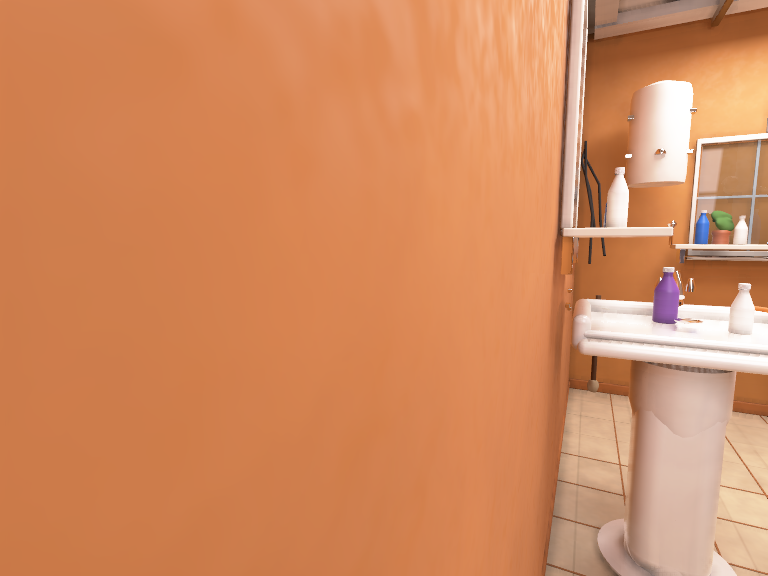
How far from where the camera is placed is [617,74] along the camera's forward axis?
299.4 centimetres

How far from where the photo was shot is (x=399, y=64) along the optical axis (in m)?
0.20

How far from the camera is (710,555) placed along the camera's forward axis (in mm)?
1390

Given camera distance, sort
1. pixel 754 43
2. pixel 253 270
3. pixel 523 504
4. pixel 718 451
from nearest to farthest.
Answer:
pixel 253 270 → pixel 523 504 → pixel 718 451 → pixel 754 43

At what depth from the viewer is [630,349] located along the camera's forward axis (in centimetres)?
129.2

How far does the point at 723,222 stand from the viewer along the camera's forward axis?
264.3cm

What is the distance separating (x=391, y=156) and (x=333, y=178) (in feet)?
0.18

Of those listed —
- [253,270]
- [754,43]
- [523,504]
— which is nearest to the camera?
[253,270]

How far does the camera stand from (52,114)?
2.91 inches

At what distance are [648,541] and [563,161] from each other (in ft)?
4.42

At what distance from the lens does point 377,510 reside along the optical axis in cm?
20.5

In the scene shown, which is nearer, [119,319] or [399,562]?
[119,319]

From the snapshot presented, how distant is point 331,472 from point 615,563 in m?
1.85

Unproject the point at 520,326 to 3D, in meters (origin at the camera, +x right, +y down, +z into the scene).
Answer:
(0.210, 0.059, 0.636)

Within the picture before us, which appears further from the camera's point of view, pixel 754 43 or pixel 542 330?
pixel 754 43

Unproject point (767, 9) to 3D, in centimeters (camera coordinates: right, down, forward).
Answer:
(241.9, -175.7, 260.8)

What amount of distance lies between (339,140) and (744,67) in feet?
12.21

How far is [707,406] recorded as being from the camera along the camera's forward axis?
4.320 feet

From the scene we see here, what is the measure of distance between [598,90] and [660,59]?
40.4 centimetres

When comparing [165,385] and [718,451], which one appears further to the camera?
[718,451]

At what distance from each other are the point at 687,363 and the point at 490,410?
1.11 meters

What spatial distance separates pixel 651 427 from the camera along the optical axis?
140.9 centimetres

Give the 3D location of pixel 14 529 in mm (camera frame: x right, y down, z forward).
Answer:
(-64, 42, 72)
